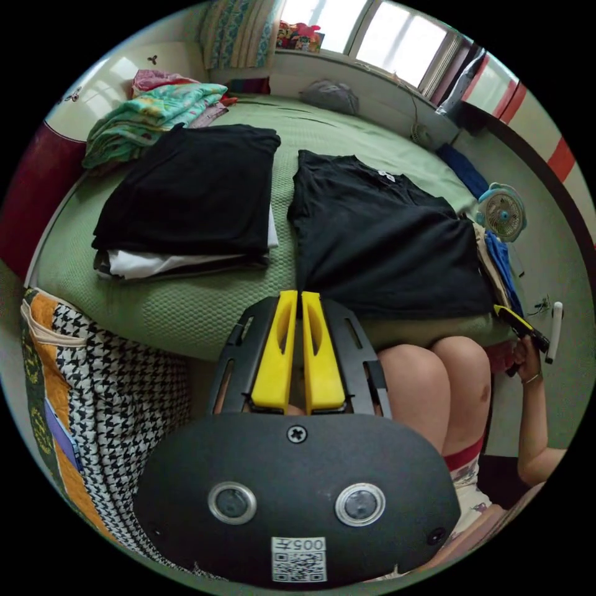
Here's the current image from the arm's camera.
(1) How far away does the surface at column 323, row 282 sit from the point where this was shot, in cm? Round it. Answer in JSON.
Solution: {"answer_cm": 34}
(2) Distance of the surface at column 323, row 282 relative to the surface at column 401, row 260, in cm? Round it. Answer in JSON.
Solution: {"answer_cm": 24}
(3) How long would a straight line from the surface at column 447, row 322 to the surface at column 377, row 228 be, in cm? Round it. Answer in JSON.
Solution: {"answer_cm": 33}
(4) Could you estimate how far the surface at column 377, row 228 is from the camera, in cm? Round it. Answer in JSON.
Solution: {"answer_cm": 41}
